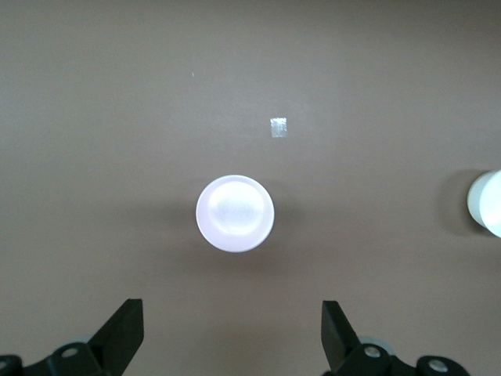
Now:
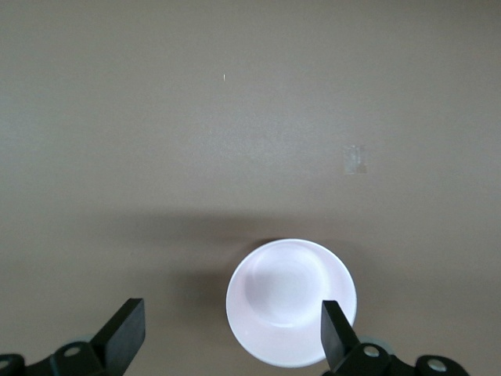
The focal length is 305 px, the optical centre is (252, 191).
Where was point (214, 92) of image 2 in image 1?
[187, 84]
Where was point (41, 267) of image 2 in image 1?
[81, 199]
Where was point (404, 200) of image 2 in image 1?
[310, 153]
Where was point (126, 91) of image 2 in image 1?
[130, 85]
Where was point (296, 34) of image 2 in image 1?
[238, 46]
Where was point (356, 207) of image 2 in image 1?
[280, 157]
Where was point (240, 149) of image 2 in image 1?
[205, 121]
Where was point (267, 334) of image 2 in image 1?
[224, 238]
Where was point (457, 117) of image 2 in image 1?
[343, 98]
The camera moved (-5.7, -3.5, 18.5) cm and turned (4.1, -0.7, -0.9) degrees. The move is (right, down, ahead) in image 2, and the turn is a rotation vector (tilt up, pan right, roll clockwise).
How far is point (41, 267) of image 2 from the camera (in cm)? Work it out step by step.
Same point in image 1: (81, 199)
Lens distortion: small
Corrected for the turn = (81, 199) rotated by (-4.1, 0.7, 0.9) degrees = (85, 218)
Shift in y = 218 - 267 = -49 px
Pixels from centre = 218 - 191 = 27 px
Depth = (focal length · move down - pixels from centre · move ahead) / shift = (305 · (-3.5) - 27 · 18.5) / (-49) = (-1067.5 - 499.5) / (-49) = -1567 / (-49) = 32.0 cm
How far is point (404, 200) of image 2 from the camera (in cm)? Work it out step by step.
Same point in image 1: (310, 153)
Lens distortion: small
Corrected for the turn = (310, 153) rotated by (-4.1, 0.7, 0.9) degrees = (314, 176)
Shift in x = 314 - 404 = -90 px
Pixels from centre = 314 - 252 = 62 px
Depth = (focal length · move right - pixels from centre · move ahead) / shift = (305 · (-5.7) - 62 · 18.5) / (-90) = (-1738.5 - 1147) / (-90) = -2885.5 / (-90) = 32.1 cm
